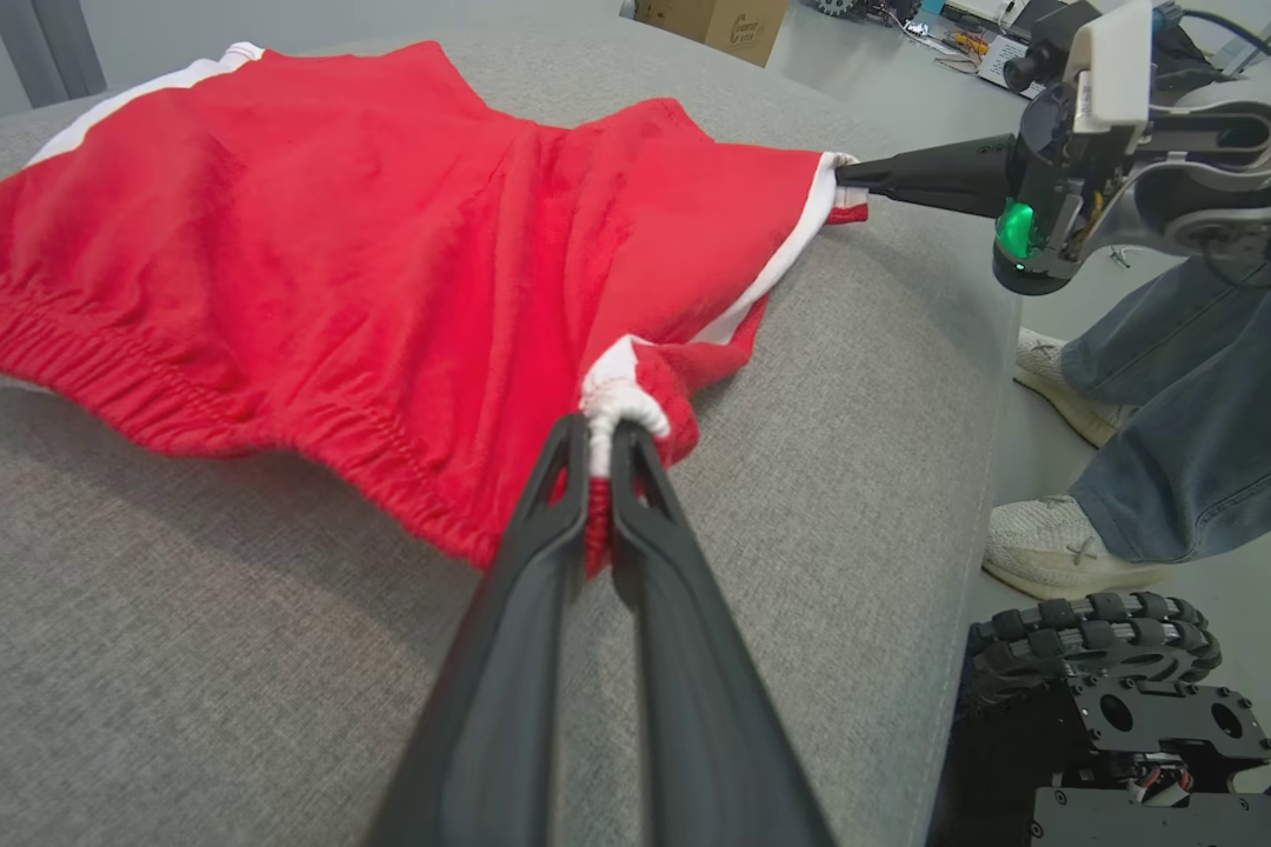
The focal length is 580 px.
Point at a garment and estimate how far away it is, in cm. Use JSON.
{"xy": [315, 262], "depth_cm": 16.7}
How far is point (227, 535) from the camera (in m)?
0.129
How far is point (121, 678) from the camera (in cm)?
10.7
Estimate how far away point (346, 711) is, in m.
0.114
